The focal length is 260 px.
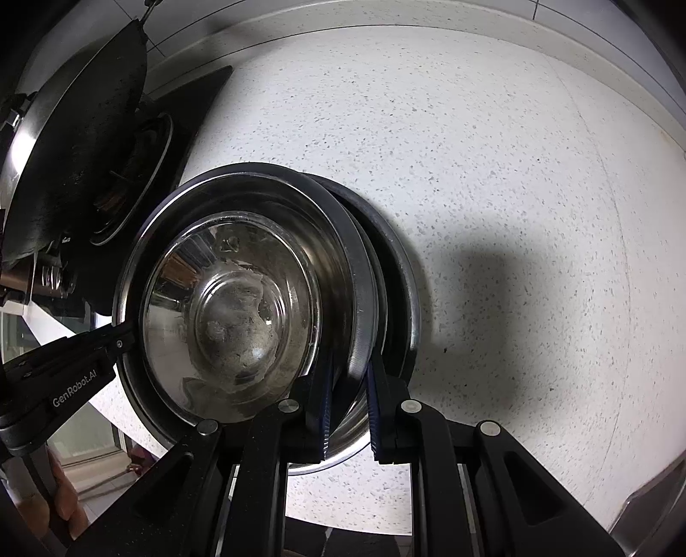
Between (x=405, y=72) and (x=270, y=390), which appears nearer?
(x=270, y=390)

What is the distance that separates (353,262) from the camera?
0.11 metres

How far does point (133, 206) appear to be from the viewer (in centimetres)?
20.5

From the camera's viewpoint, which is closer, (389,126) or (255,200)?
(255,200)

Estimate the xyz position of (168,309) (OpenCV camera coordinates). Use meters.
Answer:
(-0.118, 0.013, 0.148)

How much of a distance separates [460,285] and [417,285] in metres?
0.03

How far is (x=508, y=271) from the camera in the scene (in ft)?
0.48

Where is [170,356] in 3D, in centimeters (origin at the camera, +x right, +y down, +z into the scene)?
(-11.5, 4.5, 14.4)

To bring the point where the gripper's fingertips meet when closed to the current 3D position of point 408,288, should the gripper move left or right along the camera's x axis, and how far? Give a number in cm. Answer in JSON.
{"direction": "right", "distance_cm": 3.3}

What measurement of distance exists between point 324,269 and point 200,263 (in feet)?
0.28

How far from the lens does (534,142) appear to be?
0.499 feet

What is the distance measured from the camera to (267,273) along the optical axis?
0.498 ft

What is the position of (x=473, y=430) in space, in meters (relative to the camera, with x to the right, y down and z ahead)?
(0.041, 0.045, 0.068)

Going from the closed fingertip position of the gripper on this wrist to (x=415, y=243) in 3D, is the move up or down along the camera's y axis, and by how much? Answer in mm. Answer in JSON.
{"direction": "up", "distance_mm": 65}

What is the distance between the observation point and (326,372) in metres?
0.10

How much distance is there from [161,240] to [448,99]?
249 mm

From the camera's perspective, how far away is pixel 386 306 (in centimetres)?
13.2

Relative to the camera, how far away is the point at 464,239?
0.503ft

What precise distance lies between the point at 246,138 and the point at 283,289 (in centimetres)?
14.4

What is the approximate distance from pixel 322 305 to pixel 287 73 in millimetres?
242

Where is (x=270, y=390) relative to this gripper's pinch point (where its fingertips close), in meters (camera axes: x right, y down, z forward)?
(-0.044, 0.023, 0.012)

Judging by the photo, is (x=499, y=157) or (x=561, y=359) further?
(x=499, y=157)

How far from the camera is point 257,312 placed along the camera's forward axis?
15.5cm

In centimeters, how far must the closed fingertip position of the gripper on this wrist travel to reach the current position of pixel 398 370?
2.8

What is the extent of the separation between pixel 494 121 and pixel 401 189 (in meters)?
0.12
